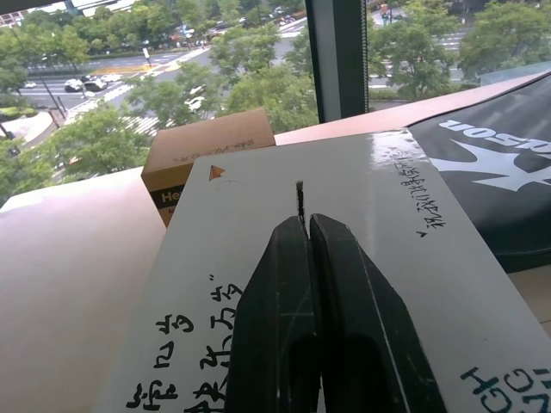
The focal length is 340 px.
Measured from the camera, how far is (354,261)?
7.2 cm

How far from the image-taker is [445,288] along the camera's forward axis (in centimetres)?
10.1

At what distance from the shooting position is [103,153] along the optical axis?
1.071 metres

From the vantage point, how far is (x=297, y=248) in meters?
0.075

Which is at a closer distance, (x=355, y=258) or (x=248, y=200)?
(x=355, y=258)

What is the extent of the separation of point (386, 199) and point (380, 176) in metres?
0.013

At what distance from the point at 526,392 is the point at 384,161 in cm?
9.8

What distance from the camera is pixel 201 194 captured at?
0.158 m

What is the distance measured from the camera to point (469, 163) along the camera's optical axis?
27.1cm

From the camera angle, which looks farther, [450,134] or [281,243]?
[450,134]

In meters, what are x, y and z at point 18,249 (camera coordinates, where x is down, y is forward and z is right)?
(0.043, 0.373, -0.286)

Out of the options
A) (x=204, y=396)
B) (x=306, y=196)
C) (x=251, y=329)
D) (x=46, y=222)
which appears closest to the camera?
(x=251, y=329)

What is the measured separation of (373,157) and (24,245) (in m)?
0.399

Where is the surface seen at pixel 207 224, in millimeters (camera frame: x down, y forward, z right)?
(6, 140, -28)

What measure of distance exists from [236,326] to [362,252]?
32 mm

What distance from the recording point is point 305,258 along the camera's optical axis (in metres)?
0.073

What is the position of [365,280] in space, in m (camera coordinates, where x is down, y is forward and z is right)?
(0.014, 0.068, 0.018)

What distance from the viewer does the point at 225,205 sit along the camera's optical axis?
0.146m

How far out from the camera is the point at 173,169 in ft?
0.833

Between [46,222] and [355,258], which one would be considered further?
[46,222]

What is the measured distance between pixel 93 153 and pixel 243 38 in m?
0.585

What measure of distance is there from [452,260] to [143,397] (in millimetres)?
99

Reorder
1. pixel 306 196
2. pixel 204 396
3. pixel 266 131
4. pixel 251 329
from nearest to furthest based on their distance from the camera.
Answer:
1. pixel 251 329
2. pixel 204 396
3. pixel 306 196
4. pixel 266 131
